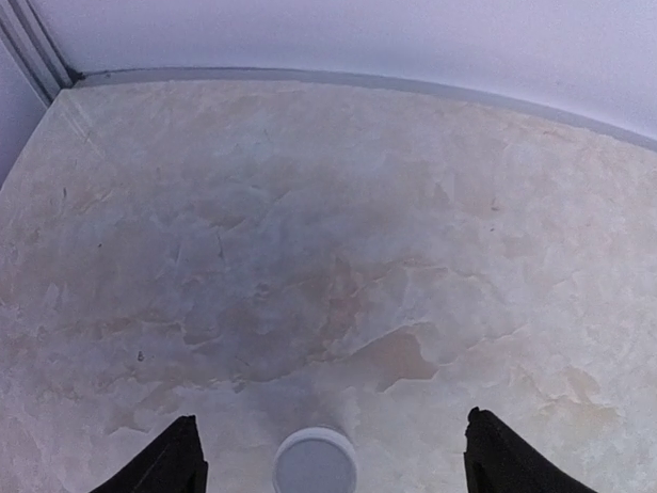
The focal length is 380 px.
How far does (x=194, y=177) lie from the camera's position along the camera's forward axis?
232 millimetres

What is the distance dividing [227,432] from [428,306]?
0.122m

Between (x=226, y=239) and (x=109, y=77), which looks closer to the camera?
(x=226, y=239)

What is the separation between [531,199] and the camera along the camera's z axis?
8.69 inches

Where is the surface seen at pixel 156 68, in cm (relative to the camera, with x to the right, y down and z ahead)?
(-16.6, -17.2, 31.1)

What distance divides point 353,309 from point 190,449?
4.73 inches

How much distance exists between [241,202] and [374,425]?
14.6 cm

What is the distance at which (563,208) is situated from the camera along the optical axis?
0.218 meters

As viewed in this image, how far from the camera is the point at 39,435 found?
159 mm

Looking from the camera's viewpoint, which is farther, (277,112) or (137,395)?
(277,112)

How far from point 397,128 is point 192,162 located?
14.0cm

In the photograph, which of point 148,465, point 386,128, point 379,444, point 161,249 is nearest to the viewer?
point 148,465

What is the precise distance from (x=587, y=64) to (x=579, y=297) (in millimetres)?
195

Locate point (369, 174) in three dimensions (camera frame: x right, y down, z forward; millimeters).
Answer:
(25, -45, 230)

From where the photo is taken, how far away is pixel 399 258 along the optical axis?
0.674 feet

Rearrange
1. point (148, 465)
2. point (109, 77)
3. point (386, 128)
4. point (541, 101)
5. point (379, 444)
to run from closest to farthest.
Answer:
point (148, 465) → point (379, 444) → point (386, 128) → point (541, 101) → point (109, 77)

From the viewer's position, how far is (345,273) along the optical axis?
0.663ft

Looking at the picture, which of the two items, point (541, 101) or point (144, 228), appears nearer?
point (144, 228)

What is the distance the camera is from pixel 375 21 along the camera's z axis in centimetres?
25.1

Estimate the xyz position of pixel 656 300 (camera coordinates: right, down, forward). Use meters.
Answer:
(0.224, 0.036, 0.187)

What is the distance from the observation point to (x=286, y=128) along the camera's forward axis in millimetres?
248

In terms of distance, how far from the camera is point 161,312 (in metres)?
0.194

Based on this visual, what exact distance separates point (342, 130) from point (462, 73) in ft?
0.407
